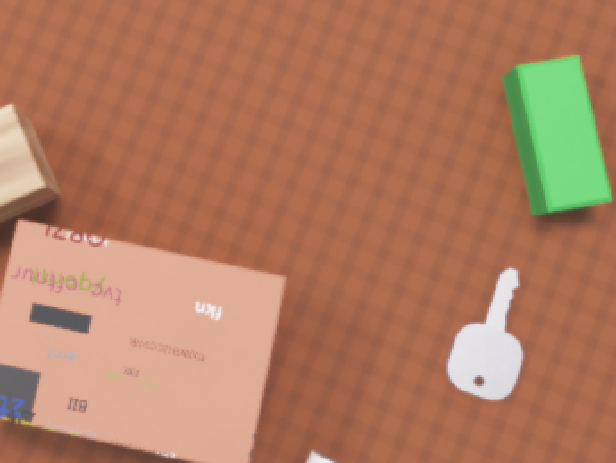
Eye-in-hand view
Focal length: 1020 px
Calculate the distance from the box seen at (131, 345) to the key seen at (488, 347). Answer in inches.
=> around 5.3 in
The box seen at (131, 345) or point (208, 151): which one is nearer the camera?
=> the box seen at (131, 345)
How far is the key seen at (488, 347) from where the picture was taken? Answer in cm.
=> around 38.8 cm
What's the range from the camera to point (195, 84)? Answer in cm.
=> around 38.5 cm
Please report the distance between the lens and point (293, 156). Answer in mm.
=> around 388 mm
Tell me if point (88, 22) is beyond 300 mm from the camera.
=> yes
